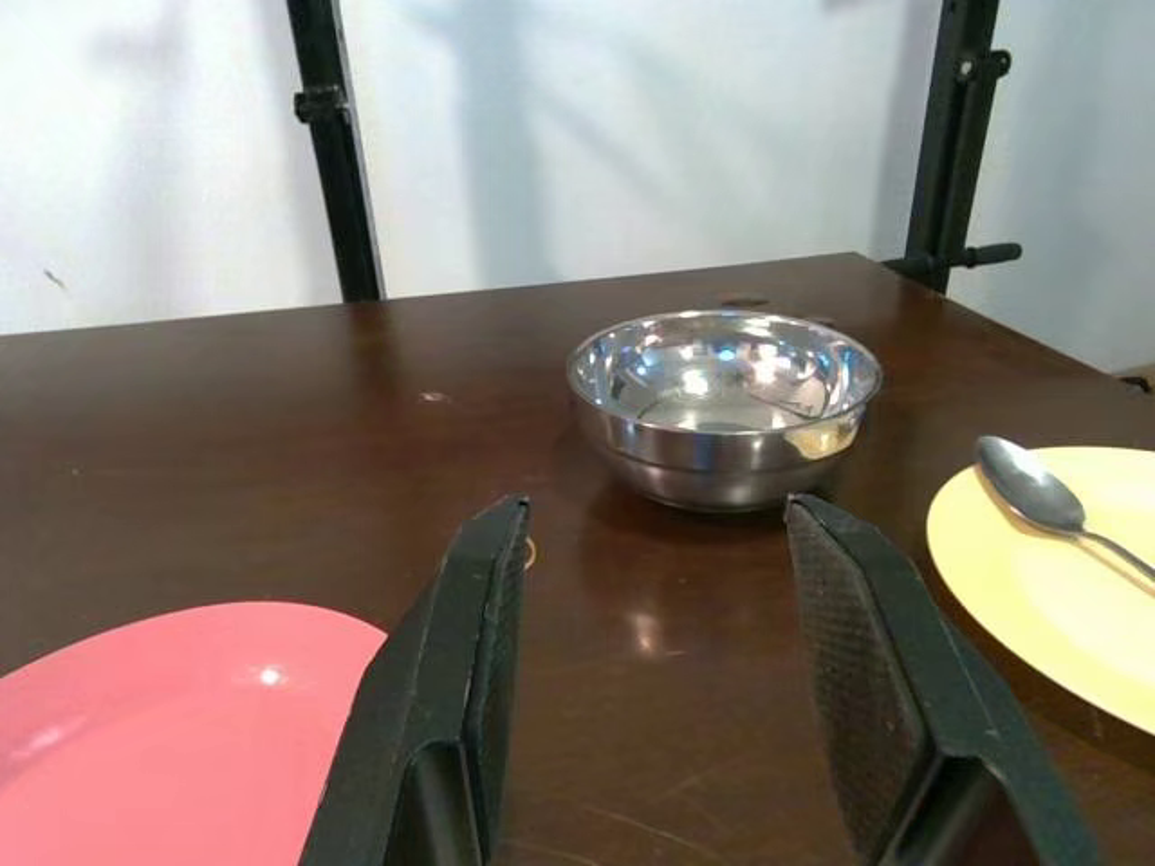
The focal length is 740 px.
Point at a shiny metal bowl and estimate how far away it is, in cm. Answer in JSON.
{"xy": [726, 403], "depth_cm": 41.5}
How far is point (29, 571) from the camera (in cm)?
36.2
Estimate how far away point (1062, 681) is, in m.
0.257
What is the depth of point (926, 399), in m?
0.459
